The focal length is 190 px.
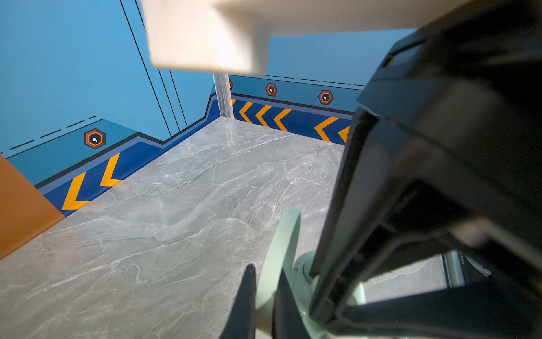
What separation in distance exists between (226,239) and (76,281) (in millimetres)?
253

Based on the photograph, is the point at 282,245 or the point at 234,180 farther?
the point at 234,180

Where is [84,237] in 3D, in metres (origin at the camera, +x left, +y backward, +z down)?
(0.366, -0.385, 0.135)

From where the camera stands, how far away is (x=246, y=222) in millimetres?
396

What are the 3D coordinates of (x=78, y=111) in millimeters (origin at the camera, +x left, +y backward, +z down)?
(420, -425, -116)

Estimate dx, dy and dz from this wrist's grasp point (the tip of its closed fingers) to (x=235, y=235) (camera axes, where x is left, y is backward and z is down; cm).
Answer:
(5.9, -27.9, 7.7)

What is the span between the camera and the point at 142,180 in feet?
1.669

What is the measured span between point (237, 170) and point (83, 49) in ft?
1.364

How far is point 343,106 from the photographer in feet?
1.963

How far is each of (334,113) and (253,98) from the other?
31.0 cm

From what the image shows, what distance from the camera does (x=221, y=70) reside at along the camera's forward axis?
0.051 metres

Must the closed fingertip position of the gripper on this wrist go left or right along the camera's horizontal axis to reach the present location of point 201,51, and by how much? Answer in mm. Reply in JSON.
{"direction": "left", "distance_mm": 17}

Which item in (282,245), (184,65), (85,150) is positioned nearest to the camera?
(184,65)

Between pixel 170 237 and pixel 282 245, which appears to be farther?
pixel 170 237

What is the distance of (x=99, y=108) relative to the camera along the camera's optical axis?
0.458 metres

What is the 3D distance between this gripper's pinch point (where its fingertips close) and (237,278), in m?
0.256

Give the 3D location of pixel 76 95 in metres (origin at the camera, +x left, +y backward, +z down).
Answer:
(0.415, -0.417, -0.145)

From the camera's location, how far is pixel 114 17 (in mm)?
439

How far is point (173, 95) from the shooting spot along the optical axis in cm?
61.8

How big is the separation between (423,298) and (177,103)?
0.712 metres

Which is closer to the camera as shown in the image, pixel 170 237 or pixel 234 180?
pixel 170 237

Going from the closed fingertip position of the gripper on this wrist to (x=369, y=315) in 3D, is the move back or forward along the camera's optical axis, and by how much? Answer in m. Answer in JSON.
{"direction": "back", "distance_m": 0.026}

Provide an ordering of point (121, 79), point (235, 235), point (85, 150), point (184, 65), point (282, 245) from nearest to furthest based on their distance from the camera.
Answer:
point (184, 65)
point (282, 245)
point (235, 235)
point (85, 150)
point (121, 79)

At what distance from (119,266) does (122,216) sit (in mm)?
120

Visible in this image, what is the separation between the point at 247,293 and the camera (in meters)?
0.072

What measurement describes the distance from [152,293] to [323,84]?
63.2cm

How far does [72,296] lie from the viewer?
304 millimetres
